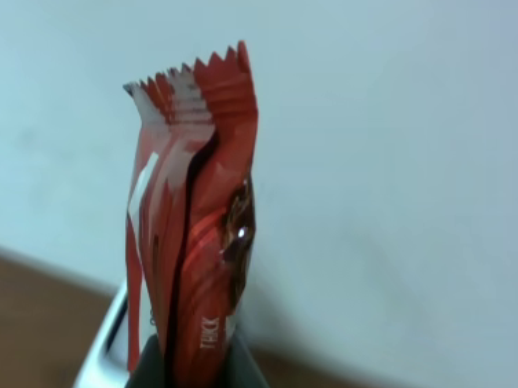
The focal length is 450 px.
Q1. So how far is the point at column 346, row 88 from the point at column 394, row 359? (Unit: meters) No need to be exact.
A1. 0.25

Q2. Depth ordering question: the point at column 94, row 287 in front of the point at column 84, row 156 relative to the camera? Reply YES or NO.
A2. NO

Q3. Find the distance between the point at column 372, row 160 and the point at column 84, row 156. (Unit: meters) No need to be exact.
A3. 0.22

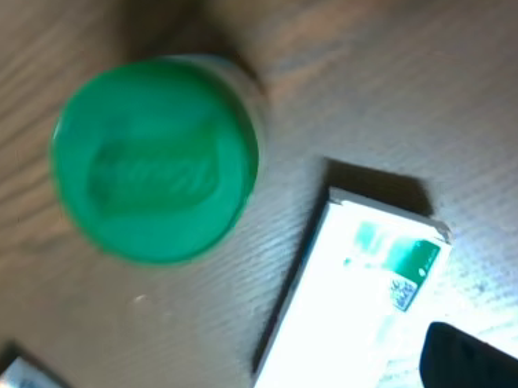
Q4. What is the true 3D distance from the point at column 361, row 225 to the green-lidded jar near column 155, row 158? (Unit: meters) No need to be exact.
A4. 0.10

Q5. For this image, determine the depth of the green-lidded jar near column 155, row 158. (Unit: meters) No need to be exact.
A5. 0.13

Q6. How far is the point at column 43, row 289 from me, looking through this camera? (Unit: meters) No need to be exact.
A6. 0.25

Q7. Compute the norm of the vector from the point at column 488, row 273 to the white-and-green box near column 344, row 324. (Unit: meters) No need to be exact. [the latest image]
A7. 0.07

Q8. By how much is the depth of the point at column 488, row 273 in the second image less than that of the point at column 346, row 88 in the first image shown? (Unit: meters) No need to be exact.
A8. 0.07

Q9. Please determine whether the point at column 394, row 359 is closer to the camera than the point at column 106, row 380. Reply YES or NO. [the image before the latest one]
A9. NO

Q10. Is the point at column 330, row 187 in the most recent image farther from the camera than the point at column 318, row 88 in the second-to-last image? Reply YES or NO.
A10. NO

